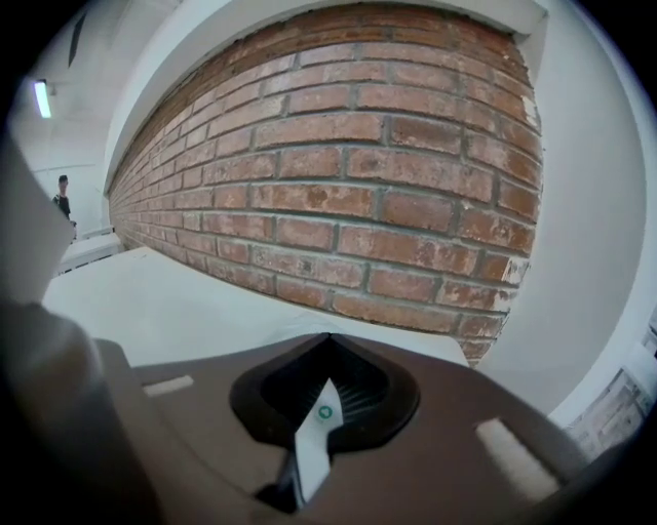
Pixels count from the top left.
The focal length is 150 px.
Estimate the distance from the camera to the brick wall at (359, 175). Round it. Answer: Depth: 21 cm.
Let me know the depth of the spot at pixel (312, 221). Round it. Answer: 25 cm or so.
